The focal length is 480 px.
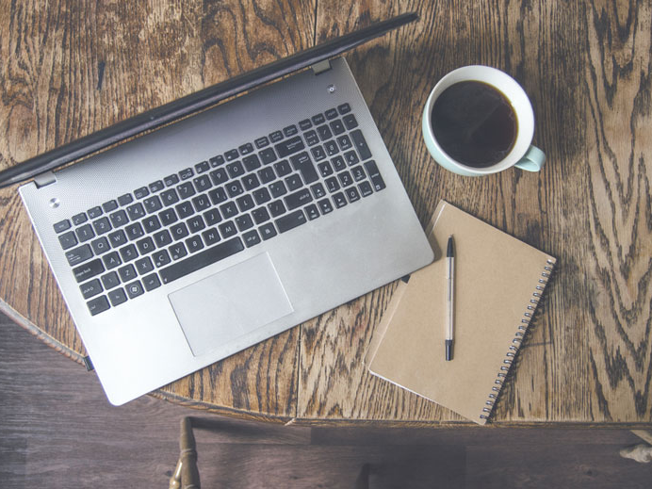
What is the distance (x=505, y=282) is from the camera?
0.65 metres

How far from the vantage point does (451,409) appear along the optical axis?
25.1 inches

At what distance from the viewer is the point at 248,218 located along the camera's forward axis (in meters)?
0.61

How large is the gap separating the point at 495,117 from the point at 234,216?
36 centimetres

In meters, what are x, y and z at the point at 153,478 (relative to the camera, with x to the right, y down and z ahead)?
(-0.44, 0.59, 1.20)

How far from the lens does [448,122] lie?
2.03 feet

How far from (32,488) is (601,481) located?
1454mm

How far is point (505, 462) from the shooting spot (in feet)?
4.14

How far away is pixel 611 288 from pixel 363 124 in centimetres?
41

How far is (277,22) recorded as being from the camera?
67 centimetres

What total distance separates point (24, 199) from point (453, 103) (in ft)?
1.82

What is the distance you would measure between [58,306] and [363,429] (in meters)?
0.85

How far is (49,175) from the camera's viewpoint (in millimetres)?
590

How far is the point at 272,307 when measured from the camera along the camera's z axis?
614mm

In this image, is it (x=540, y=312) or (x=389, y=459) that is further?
(x=389, y=459)

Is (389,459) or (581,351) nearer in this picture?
(581,351)

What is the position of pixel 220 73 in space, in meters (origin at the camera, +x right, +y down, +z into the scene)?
(-0.15, -0.24, 0.67)

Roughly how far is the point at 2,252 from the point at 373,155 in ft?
1.68

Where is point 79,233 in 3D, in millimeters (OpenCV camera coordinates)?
(-311, -14, 594)

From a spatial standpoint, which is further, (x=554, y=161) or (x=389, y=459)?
(x=389, y=459)

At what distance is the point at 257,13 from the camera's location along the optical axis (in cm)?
67
